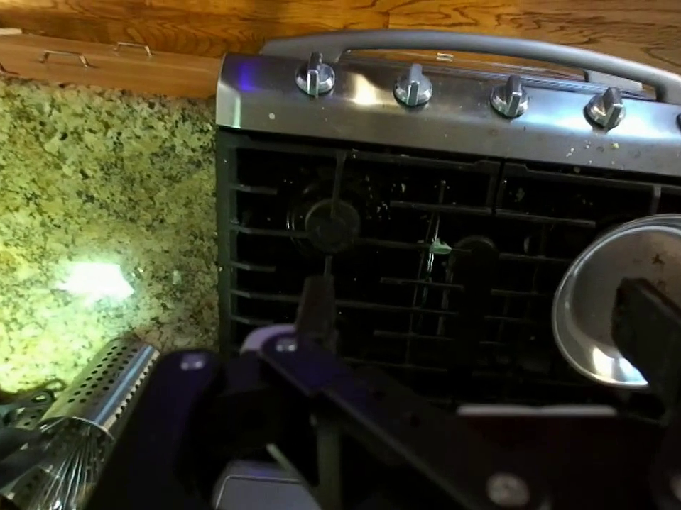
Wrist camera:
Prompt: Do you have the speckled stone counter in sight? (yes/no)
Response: Yes

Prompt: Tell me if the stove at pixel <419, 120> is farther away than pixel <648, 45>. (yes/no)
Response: No

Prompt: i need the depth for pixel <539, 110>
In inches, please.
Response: 25.6 inches

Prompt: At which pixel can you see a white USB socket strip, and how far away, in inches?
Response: I can't tell, because I don't see any white USB socket strip.

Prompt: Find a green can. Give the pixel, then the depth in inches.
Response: I can't spot any green can.

